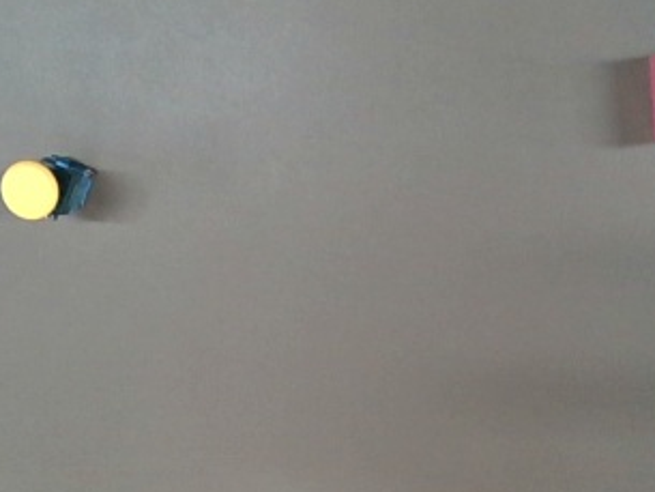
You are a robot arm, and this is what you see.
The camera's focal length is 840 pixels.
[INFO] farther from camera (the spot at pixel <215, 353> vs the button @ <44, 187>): the spot at pixel <215, 353>
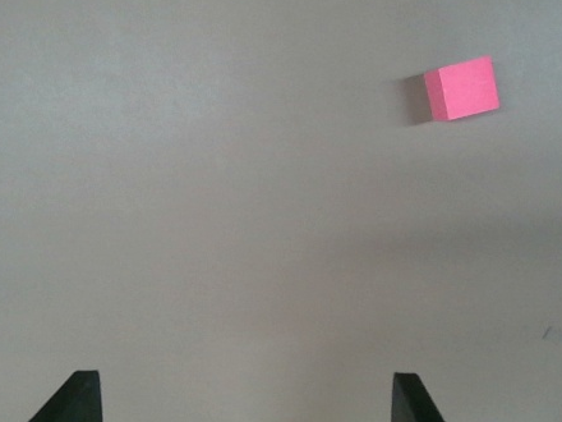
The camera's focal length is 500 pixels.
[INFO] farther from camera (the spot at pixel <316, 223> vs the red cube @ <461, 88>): the spot at pixel <316, 223>
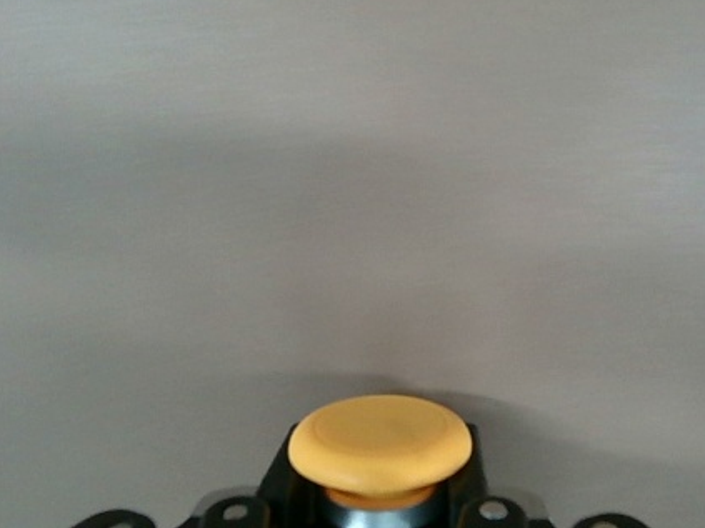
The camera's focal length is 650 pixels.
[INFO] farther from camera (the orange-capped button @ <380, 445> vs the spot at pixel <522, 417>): the spot at pixel <522, 417>
